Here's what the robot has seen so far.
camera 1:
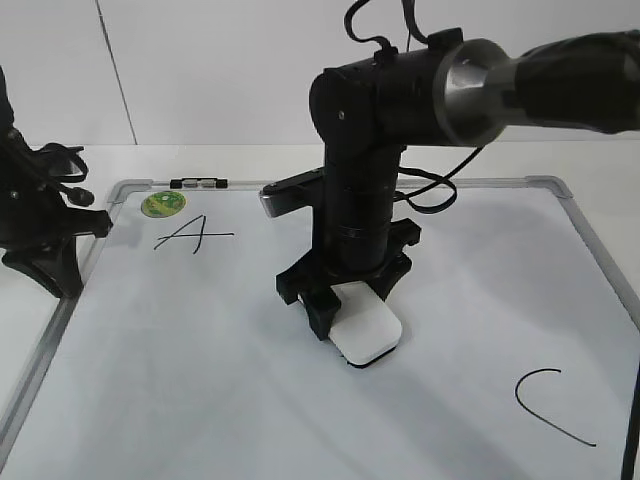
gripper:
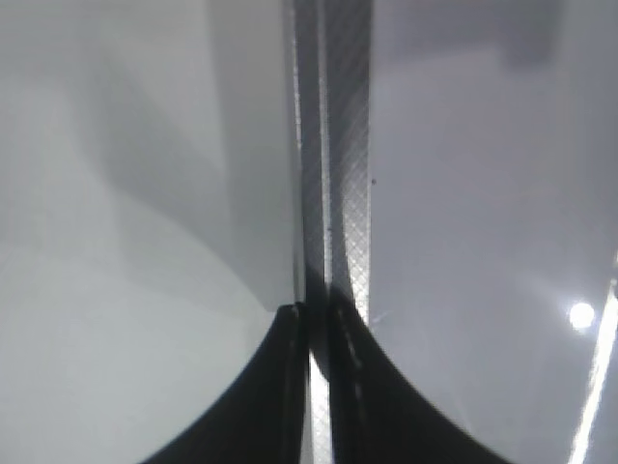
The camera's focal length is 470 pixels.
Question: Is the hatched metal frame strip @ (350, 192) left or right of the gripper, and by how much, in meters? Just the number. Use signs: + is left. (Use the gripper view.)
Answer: -0.008

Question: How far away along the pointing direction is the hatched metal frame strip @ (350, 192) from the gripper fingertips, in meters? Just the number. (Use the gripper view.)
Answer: 0.019

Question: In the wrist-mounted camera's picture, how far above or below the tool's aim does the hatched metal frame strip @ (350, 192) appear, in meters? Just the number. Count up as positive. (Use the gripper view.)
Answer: 0.037

